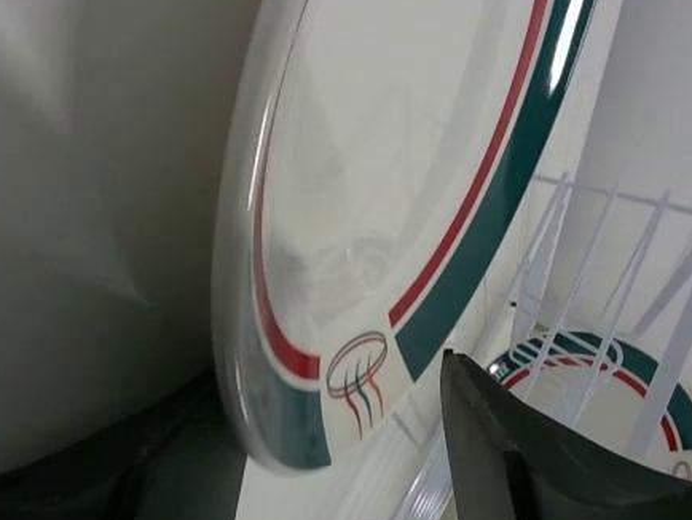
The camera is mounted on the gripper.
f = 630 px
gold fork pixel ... no gold fork in this image
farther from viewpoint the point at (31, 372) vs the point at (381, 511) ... point at (381, 511)
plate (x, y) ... (396, 114)
